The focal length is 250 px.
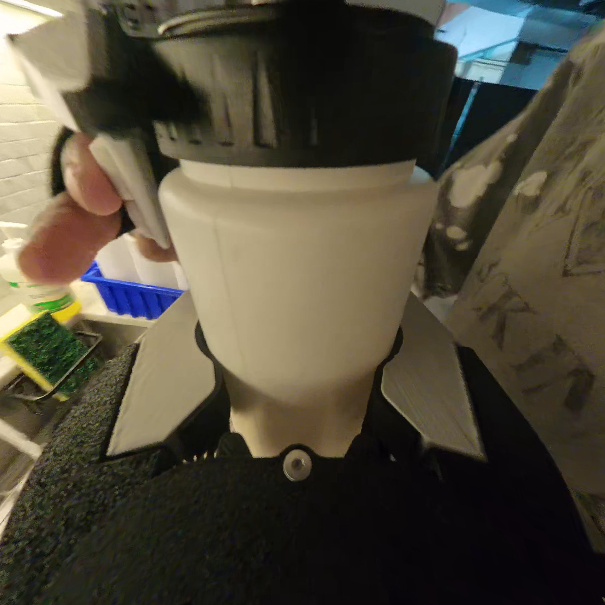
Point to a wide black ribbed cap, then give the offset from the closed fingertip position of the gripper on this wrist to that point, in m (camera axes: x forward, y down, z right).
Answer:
(294, 114), offset (-0.114, -0.014, -0.001)

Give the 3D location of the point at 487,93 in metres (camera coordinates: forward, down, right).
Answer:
(2.753, -2.264, 2.011)

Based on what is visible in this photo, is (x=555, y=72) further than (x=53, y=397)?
No

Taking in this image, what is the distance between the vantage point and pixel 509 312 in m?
0.161

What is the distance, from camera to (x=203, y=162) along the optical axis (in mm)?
48

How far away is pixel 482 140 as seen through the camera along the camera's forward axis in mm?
2403

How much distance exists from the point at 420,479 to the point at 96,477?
0.066 meters

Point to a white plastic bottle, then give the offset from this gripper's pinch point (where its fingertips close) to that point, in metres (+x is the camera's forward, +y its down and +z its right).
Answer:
(294, 262), offset (-0.103, 0.007, -0.002)

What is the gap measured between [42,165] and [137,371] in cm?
75.4

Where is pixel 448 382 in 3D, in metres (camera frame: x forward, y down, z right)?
(0.075, 0.023, 0.043)

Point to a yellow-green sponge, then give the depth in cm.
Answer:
[45, 353], 45.8 cm

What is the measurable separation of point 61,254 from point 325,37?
10.1 cm

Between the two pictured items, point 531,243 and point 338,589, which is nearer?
point 338,589

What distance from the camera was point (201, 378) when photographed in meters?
0.075

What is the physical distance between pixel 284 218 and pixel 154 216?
64 millimetres

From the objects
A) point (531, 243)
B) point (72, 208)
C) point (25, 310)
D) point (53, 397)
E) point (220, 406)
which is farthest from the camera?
point (25, 310)

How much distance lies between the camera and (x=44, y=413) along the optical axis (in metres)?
0.468

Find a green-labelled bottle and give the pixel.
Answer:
[49, 294]

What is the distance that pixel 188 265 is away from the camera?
0.061 metres

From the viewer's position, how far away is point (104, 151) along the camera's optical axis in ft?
0.256

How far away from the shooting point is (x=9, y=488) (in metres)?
0.432
